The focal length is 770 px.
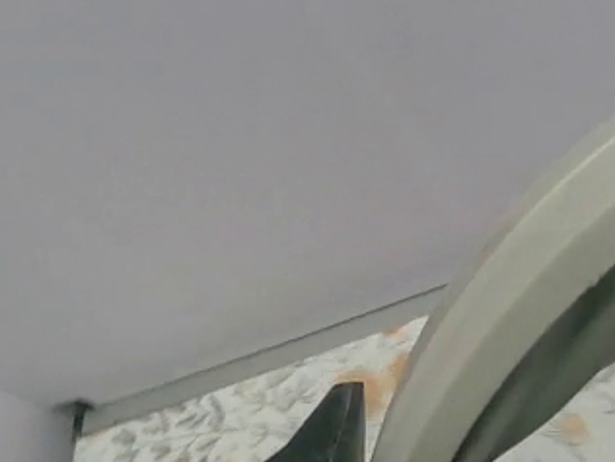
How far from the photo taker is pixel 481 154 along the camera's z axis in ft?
1.308

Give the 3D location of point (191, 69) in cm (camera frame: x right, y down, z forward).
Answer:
(-5.1, -7.2, 36.4)

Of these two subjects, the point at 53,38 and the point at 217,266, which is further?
the point at 217,266

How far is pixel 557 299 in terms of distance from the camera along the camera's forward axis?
0.258ft

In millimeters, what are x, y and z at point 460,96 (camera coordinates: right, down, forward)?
(74, -64, 372)

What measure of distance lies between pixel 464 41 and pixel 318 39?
2.57 inches

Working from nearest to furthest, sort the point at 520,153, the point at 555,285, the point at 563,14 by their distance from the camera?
the point at 555,285, the point at 563,14, the point at 520,153

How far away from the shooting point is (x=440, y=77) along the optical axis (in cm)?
36.4

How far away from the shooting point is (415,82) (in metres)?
0.366

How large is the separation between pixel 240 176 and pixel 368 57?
3.92 inches

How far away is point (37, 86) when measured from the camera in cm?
37.2

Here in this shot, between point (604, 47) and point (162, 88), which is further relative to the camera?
point (162, 88)

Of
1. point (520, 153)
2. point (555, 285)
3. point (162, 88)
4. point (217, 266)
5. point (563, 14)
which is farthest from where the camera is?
point (217, 266)

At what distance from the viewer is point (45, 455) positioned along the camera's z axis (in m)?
0.587

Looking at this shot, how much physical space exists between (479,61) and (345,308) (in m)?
0.197

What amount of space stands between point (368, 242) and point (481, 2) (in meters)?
0.163

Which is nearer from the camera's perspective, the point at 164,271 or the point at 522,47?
the point at 522,47

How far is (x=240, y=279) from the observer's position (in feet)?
1.576

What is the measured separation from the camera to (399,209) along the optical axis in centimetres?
43.2

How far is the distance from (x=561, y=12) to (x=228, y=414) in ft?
1.050

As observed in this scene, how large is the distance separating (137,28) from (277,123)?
7.8 cm

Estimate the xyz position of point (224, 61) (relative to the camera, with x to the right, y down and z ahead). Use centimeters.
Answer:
(-3.6, -7.5, 36.1)

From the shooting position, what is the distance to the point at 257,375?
513mm
